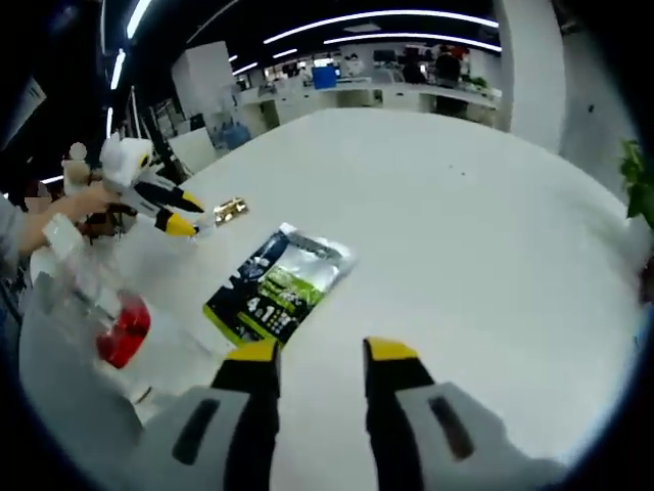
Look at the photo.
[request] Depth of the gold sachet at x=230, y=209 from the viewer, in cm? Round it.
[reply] Approx. 36cm
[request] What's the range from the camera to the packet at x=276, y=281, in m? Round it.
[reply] Approx. 0.22m
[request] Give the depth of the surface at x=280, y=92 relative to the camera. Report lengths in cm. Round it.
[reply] Approx. 244cm
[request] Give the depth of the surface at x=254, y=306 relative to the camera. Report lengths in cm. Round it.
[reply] Approx. 21cm
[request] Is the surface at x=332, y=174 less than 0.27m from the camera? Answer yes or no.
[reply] No
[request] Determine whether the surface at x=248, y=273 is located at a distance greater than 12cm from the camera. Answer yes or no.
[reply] Yes
